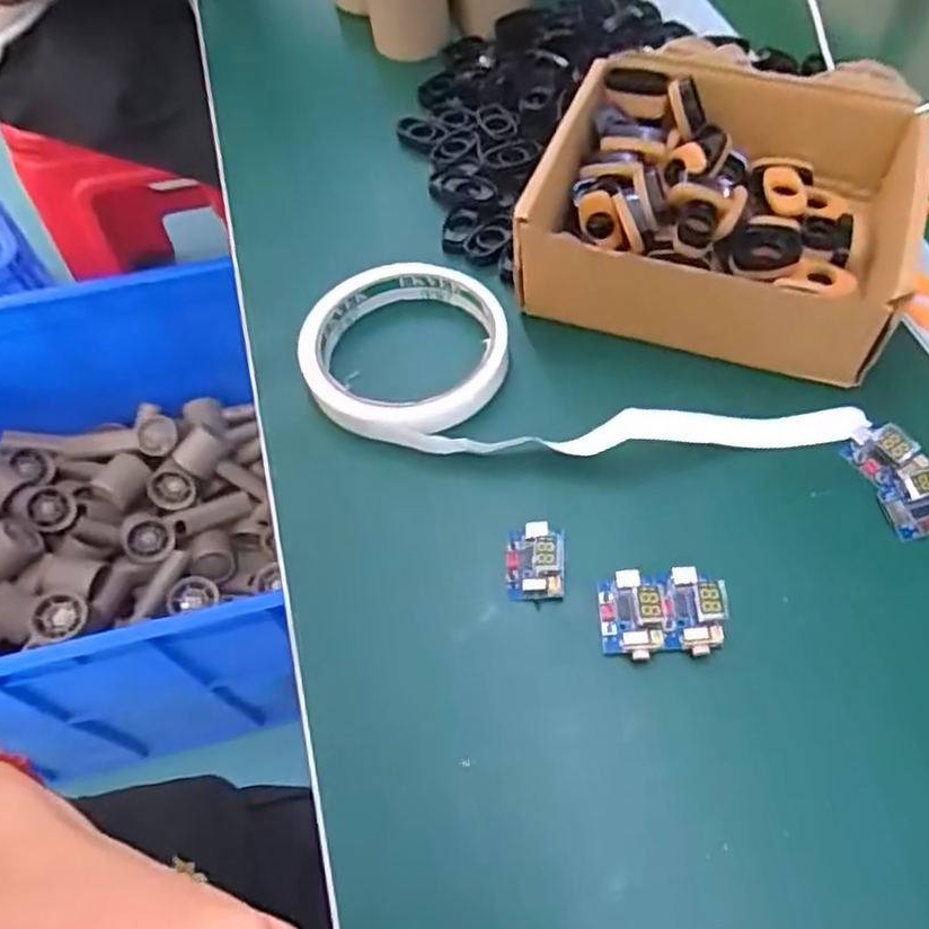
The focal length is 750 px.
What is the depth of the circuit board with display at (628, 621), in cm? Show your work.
Edges: (637, 569), (637, 661)
True size ~ 3.4 cm
Size in the image = 661 - 569 = 92 px
Distance = focal length * true size / size in the image = 750 * 3.4 / 92 = 27.7 cm
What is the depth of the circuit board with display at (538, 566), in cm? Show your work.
Edges: (535, 521), (535, 602)
True size ~ 3.1 cm
Size in the image = 602 - 521 = 81 px
Distance = focal length * true size / size in the image = 750 * 3.1 / 81 = 28.7 cm
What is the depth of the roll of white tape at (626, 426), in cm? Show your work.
Edges: (310, 308), (859, 437)
True size ~ 25.4 cm
Size in the image = sqrt((859 - 310)**2 + (437 - 308)**2) = 564 px
Distance = focal length * true size / size in the image = 750 * 25.4 / 564 = 33.8 cm
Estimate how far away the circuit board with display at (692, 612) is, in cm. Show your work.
Edges: (695, 567), (695, 657)
True size ~ 3.3 cm
Size in the image = 657 - 567 = 90 px
Distance = focal length * true size / size in the image = 750 * 3.3 / 90 = 27.5 cm
